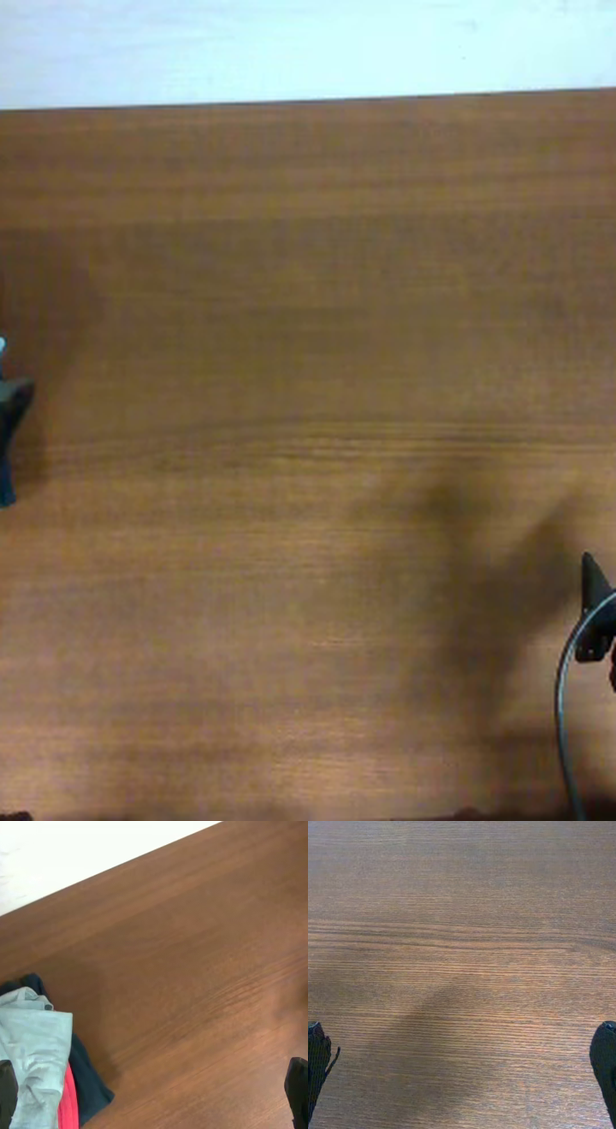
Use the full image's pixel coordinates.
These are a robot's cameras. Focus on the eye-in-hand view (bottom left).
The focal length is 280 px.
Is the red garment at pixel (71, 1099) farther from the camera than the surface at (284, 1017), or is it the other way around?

The farther one is the surface at (284, 1017).

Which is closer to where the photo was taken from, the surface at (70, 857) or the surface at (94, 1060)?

The surface at (94, 1060) is nearer the lens.

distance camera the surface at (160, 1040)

Around 479 mm.

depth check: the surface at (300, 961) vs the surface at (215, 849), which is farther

The surface at (215, 849) lies farther out.

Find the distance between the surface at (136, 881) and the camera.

Its depth is about 633 mm.

